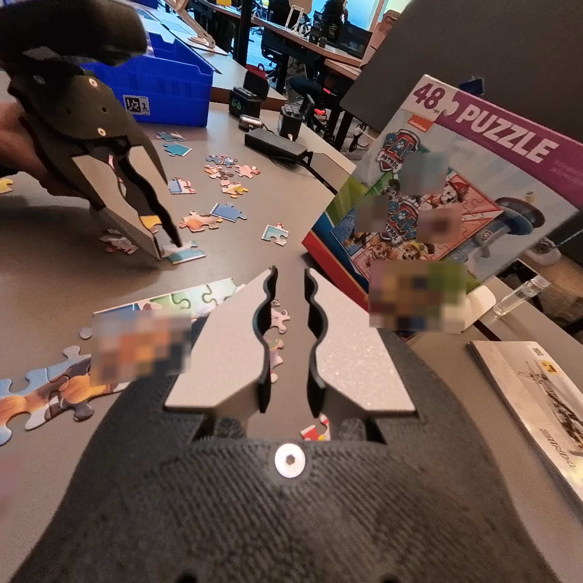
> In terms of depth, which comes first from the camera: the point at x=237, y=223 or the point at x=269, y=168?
the point at x=237, y=223
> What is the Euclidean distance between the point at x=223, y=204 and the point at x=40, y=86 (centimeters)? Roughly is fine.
21 cm
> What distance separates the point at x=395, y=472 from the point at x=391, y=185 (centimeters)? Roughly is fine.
27 cm
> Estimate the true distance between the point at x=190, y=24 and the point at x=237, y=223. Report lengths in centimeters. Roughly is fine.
107 cm
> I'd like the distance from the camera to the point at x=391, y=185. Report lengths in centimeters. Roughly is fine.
26 cm
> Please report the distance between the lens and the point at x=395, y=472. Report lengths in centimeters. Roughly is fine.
5 cm
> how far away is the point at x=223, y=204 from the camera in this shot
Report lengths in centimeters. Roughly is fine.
37 cm
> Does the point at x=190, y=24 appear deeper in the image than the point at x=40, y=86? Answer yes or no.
yes
